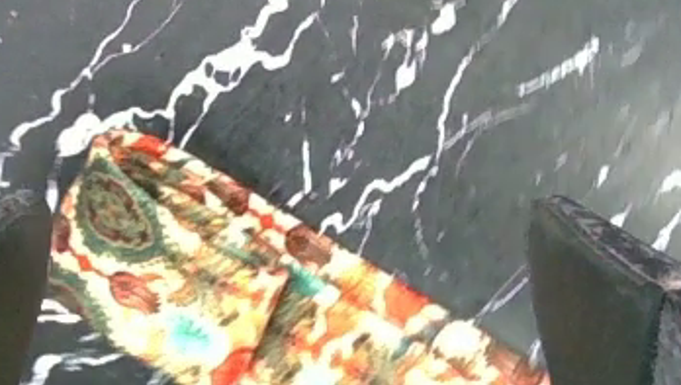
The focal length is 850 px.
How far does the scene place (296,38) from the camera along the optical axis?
289 millimetres

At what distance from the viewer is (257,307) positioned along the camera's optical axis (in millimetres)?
254

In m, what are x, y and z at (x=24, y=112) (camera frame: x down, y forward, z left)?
(-0.032, 0.333, 0.126)

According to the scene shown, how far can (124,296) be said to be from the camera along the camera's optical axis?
259 millimetres

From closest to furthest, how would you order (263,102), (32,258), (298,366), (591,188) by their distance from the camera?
(32,258), (591,188), (298,366), (263,102)

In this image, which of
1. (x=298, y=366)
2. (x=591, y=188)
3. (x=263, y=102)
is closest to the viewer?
(x=591, y=188)

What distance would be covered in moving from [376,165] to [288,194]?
1.28 inches

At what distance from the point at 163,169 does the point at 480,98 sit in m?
0.10

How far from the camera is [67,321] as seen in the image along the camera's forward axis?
31.6 centimetres

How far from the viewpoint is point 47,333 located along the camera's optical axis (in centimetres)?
31.9

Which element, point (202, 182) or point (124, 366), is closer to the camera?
point (202, 182)

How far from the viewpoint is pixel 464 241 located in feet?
0.86

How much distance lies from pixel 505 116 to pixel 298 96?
0.07m

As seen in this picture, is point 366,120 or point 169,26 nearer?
point 366,120

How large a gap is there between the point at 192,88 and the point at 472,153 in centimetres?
10.6

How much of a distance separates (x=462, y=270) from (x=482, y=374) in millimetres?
31

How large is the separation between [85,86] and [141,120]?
0.03 meters

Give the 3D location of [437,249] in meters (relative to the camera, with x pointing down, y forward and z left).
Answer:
(0.017, 0.265, -0.030)

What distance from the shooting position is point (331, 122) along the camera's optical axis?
281 millimetres

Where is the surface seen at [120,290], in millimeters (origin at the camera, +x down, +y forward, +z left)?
(29, 259, 67)

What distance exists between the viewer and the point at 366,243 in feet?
0.90

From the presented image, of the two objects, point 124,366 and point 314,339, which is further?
point 124,366

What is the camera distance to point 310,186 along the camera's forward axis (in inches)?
11.14
